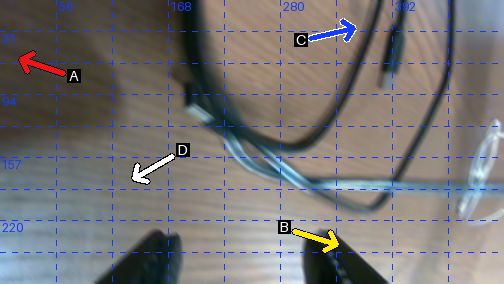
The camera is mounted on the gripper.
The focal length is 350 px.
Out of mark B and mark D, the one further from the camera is mark D.
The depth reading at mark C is 21.2 centimeters.
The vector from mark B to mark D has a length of 8.3 centimeters.
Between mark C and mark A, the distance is 18.0 centimeters.
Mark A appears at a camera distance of 9.5 centimeters.
